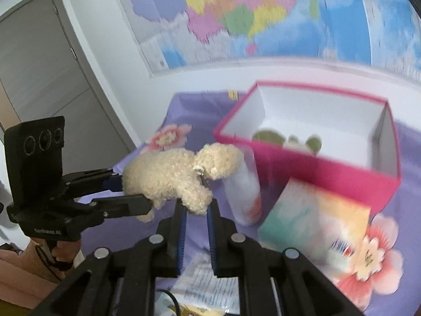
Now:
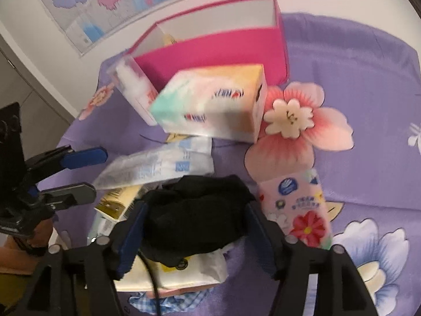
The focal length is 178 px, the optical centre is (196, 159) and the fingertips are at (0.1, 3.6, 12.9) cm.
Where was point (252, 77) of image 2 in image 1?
[363, 229]
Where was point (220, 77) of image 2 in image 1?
[337, 220]
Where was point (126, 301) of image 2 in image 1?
out of view
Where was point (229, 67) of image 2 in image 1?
[343, 203]
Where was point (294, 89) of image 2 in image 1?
[379, 225]
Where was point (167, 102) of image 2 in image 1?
[282, 230]
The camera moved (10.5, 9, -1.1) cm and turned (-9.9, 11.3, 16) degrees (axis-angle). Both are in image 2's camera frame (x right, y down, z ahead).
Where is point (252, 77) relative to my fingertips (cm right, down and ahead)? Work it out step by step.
In image 1: (363, 229)
Lens distortion: too large to triangulate
Depth ≈ 16.8 cm
Right of the camera ≈ 6.0 cm
Down from the camera ≈ -8.8 cm
Offset = (right, down, depth) - fingertips = (6.0, -8.8, 16.8) - (0.1, 3.6, 12.9) = (5.9, -12.4, 3.9) cm
If I closed now, would that point be between the fingertips? no
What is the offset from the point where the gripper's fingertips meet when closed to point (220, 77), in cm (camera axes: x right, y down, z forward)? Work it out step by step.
In image 1: (337, 220)
Lens distortion: too large to triangulate
Depth ≈ 18.4 cm
Right of the camera ≈ 2.7 cm
Down from the camera ≈ -9.3 cm
Offset = (right, down, depth) - fingertips = (2.7, -9.3, 18.4) - (0.1, 3.6, 12.9) = (2.6, -12.9, 5.5) cm
If I closed now, would that point be between the fingertips? no
